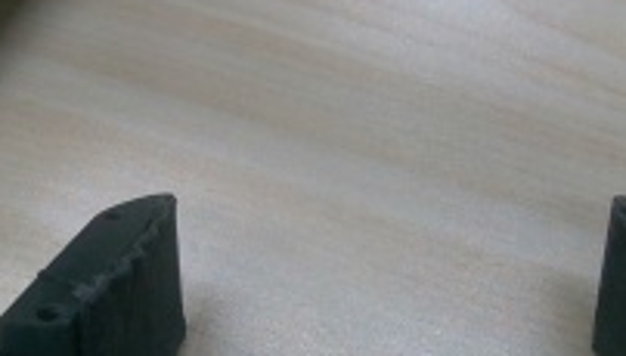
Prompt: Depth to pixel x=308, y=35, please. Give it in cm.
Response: 13.8

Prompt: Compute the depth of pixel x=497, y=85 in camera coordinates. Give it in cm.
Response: 13.1

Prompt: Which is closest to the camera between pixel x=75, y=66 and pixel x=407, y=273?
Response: pixel x=407, y=273

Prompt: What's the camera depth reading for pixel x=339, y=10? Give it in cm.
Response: 14.1

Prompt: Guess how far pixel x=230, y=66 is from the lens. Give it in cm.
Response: 13.4

